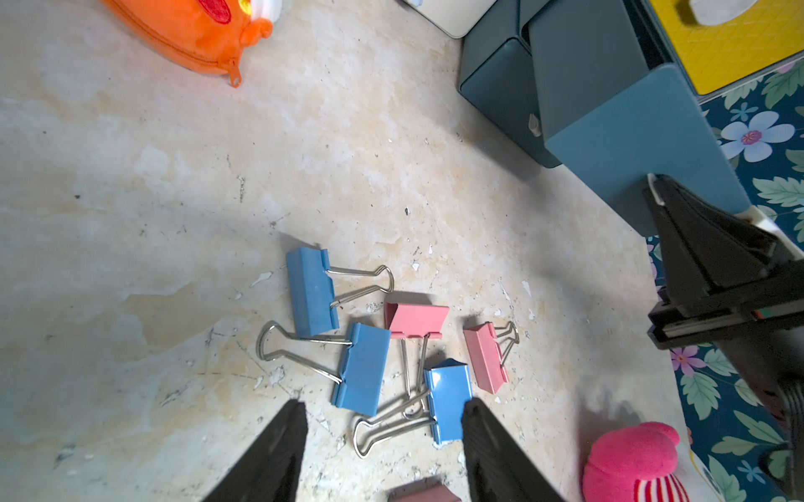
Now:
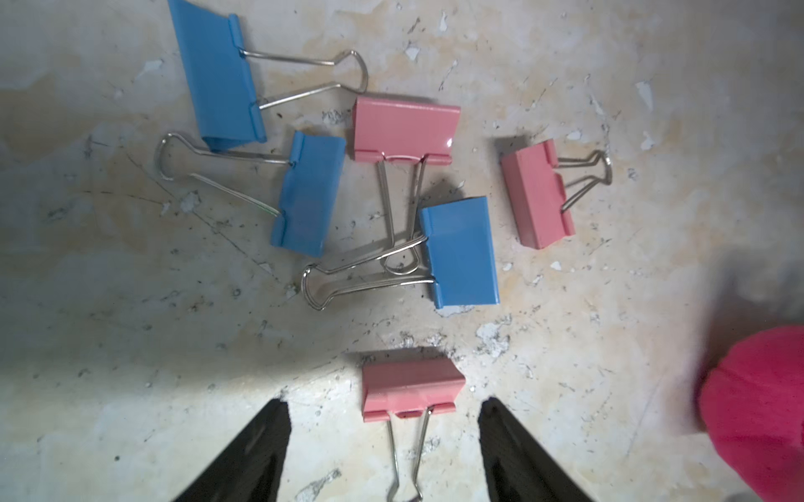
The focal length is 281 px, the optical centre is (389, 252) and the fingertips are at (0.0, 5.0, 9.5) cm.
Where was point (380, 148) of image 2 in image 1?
[403, 330]
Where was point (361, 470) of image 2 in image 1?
out of view
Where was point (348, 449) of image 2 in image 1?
out of view
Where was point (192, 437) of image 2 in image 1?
out of view
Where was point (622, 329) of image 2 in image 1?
[536, 442]
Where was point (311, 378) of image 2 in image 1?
out of view
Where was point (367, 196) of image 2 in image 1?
[391, 361]
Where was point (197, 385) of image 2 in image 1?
out of view
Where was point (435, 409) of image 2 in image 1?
out of view
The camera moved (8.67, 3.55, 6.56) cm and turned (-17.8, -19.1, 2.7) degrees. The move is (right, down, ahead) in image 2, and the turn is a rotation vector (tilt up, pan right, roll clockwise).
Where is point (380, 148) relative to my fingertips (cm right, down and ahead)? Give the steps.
In image 1: (403, 330)
Lens distortion: small
Without the rotation = (403, 330) rotated by (17.8, 19.1, -2.7) degrees = (502, 239)
Disparity in x = 502 − 380 = 122 px
Pixels from centre = 502 − 389 = 113 px
Depth = (focal length × move right − pixels from centre × move ahead) ÷ disparity = (281 × 8.67 − 113 × 6.56) ÷ 122 = (2436.27 − 741.28) ÷ 122 = 1694.99 ÷ 122 = 13.9 cm
Right of the camera ≈ -0.5 cm
Down from the camera ≈ -4.8 cm
Offset = (right, down, depth) − fingertips = (-0.5, -4.8, 13.9) − (0.0, 5.0, 9.5) = (-0.5, -9.8, 4.4) cm
If I closed now, would that point be between the fingertips? no
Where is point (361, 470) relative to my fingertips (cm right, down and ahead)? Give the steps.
In image 1: out of view, so can't triangulate
Depth by eye ≈ 15.1 cm
Right of the camera ≈ -1.5 cm
Down from the camera ≈ 11.0 cm
Offset = (right, down, depth) − fingertips = (-1.5, 11.0, 15.1) − (0.0, 5.0, 9.5) = (-1.5, 6.0, 5.6) cm
If I closed now, would that point be between the fingertips? no
